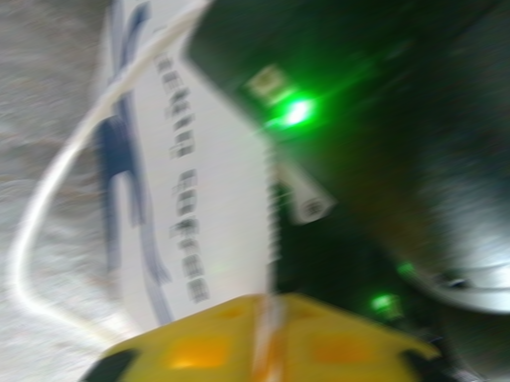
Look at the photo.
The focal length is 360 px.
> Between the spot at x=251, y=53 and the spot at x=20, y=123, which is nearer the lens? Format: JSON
{"answer": "spot at x=251, y=53"}
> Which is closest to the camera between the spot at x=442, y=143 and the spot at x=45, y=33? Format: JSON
{"answer": "spot at x=442, y=143"}
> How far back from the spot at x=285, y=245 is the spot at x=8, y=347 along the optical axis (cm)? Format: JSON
{"answer_cm": 15.6}
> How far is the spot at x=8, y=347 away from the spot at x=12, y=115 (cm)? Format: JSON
{"answer_cm": 19.0}
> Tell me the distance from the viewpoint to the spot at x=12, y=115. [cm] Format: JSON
{"answer_cm": 30.3}
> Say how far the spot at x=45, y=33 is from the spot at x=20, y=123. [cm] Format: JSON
{"answer_cm": 8.6}
